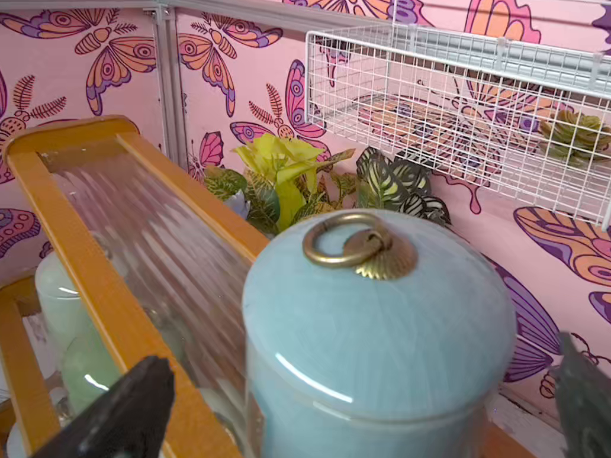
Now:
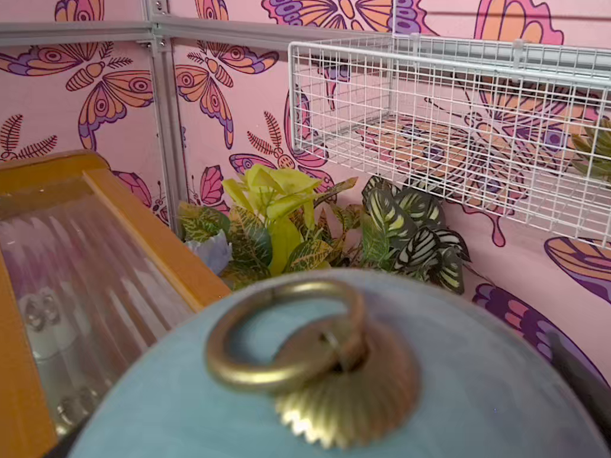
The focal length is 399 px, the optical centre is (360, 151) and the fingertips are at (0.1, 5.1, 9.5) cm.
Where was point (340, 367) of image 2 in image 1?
[383, 248]
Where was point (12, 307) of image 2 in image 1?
[90, 240]
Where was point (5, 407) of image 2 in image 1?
[112, 309]
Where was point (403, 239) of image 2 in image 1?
[396, 203]
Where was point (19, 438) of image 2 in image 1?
[131, 331]
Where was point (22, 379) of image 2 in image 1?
[117, 291]
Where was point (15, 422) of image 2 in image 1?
[124, 319]
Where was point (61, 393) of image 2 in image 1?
[139, 305]
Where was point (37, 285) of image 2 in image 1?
[98, 227]
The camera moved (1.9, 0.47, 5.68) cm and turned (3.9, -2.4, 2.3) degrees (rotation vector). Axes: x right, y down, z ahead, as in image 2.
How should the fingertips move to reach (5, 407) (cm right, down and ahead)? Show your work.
Same point in image 1: (112, 309)
Lens distortion: small
Without the rotation = (112, 309) rotated by (-3.9, 2.4, -2.3) degrees = (135, 347)
Parallax in x = 135 - 5 = 130 px
Pixels from centre = 135 - 360 = -225 px
Depth = (focal length × move right - pixels from centre × move ahead) / parallax = (399 × 1.9 - (-225) × 5.68) / 130 = (758.1 - (-1278)) / 130 = 2036.1 / 130 = 15.7 cm
Right of the camera ≈ -14.0 cm
Down from the camera ≈ 9.4 cm
From the fingertips = (right, down, depth) - fingertips = (-14.0, 9.4, 15.7) - (0.1, 5.1, 9.5) = (-14.1, 4.3, 6.2) cm
Is that point where the fingertips would close? no
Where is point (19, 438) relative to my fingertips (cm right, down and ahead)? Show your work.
Same point in image 1: (131, 331)
Lens distortion: small
Without the rotation = (131, 331) rotated by (-3.9, 2.4, -2.3) degrees = (153, 369)
Parallax in x = 153 - 19 = 134 px
Pixels from centre = 153 - 360 = -207 px
Depth = (focal length × move right - pixels from centre × move ahead) / parallax = (399 × 1.9 - (-207) × 5.68) / 134 = (758.1 - (-1175.76)) / 134 = 1933.86 / 134 = 14.4 cm
Right of the camera ≈ -12.3 cm
Down from the camera ≈ 9.7 cm
From the fingertips = (right, down, depth) - fingertips = (-12.3, 9.7, 14.4) - (0.1, 5.1, 9.5) = (-12.4, 4.6, 4.9) cm
Is that point where the fingertips would close? no
